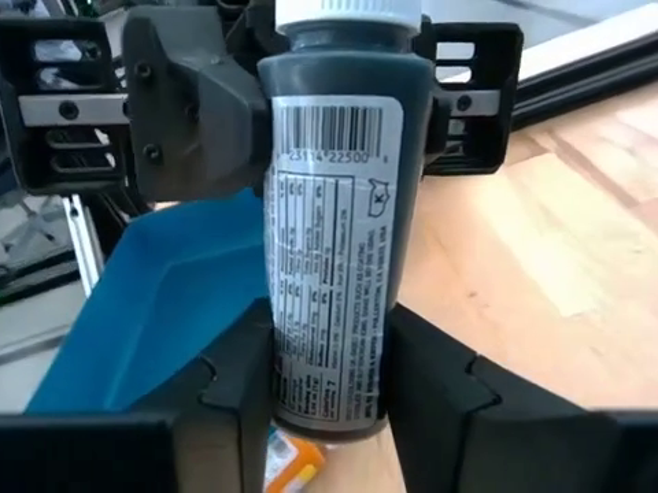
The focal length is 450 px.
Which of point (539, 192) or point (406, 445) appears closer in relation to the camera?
point (406, 445)

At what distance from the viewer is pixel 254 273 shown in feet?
1.47

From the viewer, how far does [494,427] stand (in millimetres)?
57

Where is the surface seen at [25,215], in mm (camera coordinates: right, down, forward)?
(-1943, -197, 2659)

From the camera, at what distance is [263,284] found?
43.3 cm

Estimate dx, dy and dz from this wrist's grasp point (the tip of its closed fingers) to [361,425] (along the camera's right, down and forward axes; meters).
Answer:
(0.007, 0.019, -0.018)

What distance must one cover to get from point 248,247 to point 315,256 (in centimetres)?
41.2

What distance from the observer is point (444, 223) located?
0.43m

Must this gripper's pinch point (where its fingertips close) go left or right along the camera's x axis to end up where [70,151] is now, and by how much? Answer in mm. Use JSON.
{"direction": "left", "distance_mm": 91}

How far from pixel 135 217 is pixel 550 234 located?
0.43 m

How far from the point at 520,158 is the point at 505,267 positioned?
0.515 ft

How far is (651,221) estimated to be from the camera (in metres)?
0.36

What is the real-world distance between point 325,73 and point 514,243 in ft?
1.14

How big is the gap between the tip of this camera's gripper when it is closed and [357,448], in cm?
21.1

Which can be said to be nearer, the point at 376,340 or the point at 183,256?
the point at 376,340

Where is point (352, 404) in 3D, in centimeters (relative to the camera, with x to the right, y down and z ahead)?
(0.5, 3.2, 9.0)

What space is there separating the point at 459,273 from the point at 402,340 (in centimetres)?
30.6

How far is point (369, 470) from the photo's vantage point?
0.28 m

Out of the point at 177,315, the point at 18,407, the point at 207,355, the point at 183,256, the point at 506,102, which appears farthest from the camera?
the point at 18,407

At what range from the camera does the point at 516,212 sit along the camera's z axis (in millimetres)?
412

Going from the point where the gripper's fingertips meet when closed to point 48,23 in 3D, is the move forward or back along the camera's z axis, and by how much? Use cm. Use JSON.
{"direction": "forward", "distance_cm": 2.6}

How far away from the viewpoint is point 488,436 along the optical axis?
0.193ft

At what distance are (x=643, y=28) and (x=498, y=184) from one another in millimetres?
331

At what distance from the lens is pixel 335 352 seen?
3.40 inches

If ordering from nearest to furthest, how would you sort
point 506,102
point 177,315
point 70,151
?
1. point 70,151
2. point 506,102
3. point 177,315

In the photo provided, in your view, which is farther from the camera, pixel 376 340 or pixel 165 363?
pixel 165 363

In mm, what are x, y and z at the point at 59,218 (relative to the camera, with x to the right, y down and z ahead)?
(-1689, -176, 2629)
